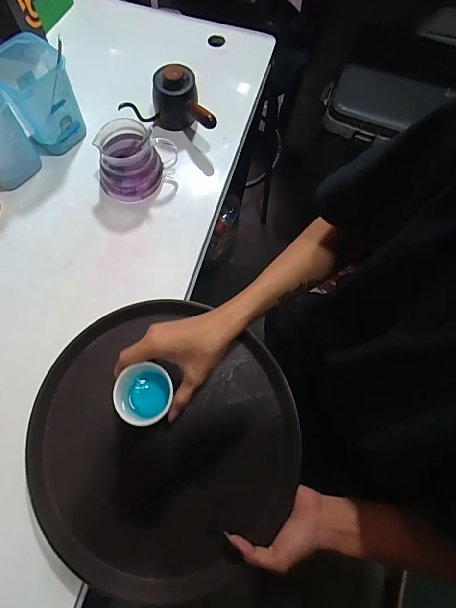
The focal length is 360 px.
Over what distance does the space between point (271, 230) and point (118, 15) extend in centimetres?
101.7

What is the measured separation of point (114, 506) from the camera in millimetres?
470

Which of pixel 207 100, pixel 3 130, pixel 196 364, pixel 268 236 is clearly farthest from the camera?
pixel 268 236

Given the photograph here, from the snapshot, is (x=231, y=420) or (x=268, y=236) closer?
(x=231, y=420)

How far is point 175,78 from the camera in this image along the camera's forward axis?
519mm

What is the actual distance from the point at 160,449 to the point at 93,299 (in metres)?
0.23

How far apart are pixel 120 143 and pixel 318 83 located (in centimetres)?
92.2

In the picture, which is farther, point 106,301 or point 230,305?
point 106,301

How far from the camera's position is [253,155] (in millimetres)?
1327

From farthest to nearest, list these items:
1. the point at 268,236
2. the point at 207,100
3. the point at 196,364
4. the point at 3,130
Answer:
the point at 268,236
the point at 207,100
the point at 3,130
the point at 196,364

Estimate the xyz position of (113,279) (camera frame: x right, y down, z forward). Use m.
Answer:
(-0.178, -0.040, 0.540)

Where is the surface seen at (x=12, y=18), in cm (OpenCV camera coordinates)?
(-35.2, -46.7, 50.2)

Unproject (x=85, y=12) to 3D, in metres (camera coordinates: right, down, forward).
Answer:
(-0.282, -0.582, 0.626)

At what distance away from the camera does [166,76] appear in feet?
1.70

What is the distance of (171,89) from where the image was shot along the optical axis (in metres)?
0.53

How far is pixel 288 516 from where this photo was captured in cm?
45.6

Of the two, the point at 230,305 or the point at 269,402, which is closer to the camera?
the point at 230,305

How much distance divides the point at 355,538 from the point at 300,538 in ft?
0.19

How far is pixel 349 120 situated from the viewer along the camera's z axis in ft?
2.49

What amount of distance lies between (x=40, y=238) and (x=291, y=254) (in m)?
0.38

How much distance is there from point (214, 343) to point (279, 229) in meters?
1.22

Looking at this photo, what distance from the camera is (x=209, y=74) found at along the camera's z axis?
0.70 meters

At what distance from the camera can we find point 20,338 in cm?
51.7
